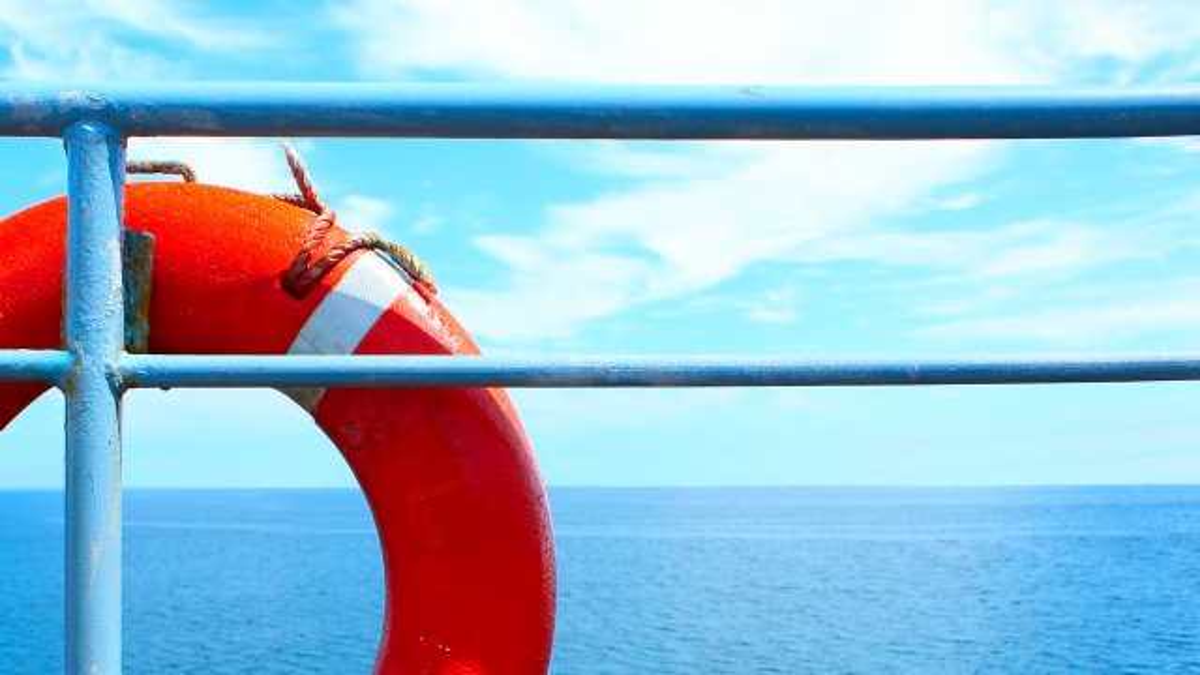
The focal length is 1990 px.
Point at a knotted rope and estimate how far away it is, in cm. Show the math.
Position in the image: (342, 248)
Edges: (272, 195), (426, 297)
Size in the image = sqrt((426 - 272)^2 + (297 - 195)^2) = 185 px
Actual size: about 17.0 cm
Distance from the camera = focal length * actual size / size in the image = 1990 * 17.0 / 185 = 182.9 cm
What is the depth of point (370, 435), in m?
1.820
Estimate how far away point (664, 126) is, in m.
1.682
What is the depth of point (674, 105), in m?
1.673
